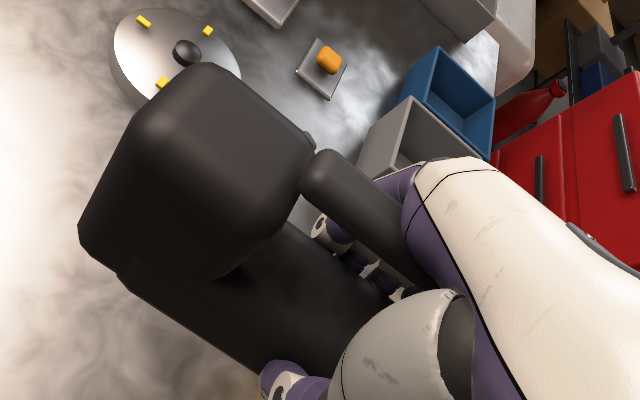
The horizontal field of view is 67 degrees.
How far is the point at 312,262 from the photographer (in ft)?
0.613

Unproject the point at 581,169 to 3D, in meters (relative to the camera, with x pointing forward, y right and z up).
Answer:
(1.460, 0.787, 0.092)

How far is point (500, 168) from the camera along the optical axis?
72.76 inches

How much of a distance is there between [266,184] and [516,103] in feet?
9.493

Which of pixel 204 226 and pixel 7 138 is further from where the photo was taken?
pixel 7 138

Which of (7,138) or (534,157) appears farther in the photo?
(534,157)

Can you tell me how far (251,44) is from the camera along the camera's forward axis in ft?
2.617

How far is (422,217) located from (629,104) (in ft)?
5.384

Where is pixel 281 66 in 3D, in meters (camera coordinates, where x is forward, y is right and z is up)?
(0.818, -0.065, 0.225)

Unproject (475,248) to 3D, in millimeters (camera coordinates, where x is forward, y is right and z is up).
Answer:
(101, 32, -10)

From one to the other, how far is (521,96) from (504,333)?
2.942 metres

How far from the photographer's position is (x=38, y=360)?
0.449 meters

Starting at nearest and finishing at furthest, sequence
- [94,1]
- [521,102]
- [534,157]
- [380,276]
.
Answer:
1. [380,276]
2. [94,1]
3. [534,157]
4. [521,102]

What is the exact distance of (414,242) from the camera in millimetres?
124

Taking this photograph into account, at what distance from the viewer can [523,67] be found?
5.891ft

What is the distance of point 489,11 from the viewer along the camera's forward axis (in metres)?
1.254

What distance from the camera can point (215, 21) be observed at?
0.771m

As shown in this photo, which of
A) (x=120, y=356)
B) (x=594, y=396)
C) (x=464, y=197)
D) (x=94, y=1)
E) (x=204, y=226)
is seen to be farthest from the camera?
(x=94, y=1)

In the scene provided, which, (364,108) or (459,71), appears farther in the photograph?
(459,71)

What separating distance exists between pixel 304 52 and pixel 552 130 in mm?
1174

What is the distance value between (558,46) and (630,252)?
9.998ft

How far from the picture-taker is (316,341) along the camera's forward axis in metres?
0.174
